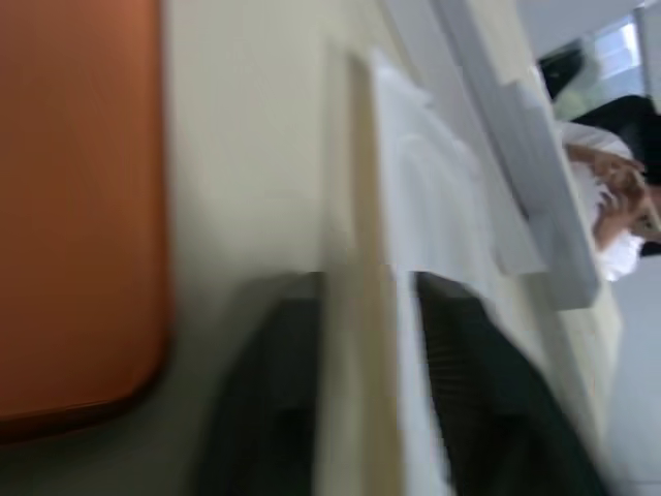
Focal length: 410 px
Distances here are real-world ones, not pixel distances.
Can you estimate how far pixel (x=192, y=182) is from pixel (x=135, y=287)? 28 mm
Find the distance between pixel (x=319, y=144) and pixel (x=282, y=264). 47 mm
In terms of depth, which comes first from the camera: pixel (x=128, y=303) or pixel (x=319, y=144)? Pixel (x=128, y=303)
Compare the depth of pixel (x=282, y=264) and pixel (x=202, y=320). Which is farther? Pixel (x=282, y=264)
Which one is farther, camera-wise: pixel (x=316, y=101) or pixel (x=192, y=182)? Pixel (x=316, y=101)
Range to pixel (x=135, y=287)? 69 mm
